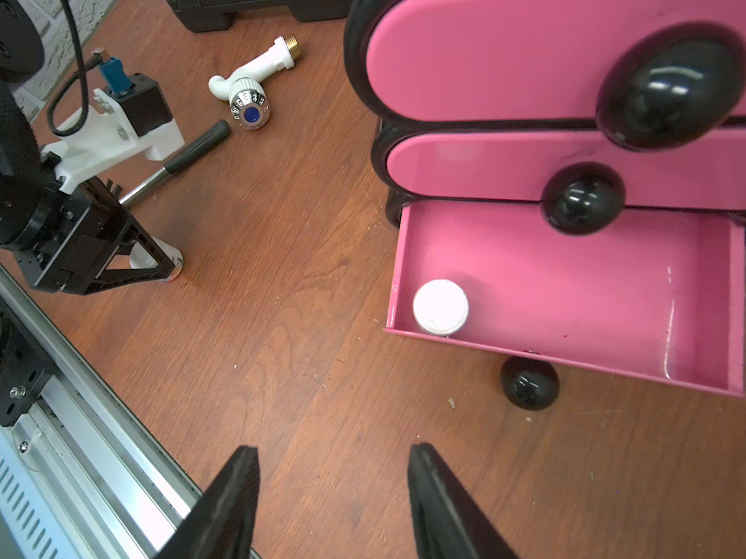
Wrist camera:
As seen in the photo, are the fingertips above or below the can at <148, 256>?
Below
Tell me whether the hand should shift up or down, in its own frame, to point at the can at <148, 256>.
Down
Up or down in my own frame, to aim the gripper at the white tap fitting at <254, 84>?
Up
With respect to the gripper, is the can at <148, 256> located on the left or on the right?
Left
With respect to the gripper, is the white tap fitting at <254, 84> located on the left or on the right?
Left
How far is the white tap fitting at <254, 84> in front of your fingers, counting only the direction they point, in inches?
12.1 inches
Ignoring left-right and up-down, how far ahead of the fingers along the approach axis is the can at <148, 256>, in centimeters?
20.2 centimeters
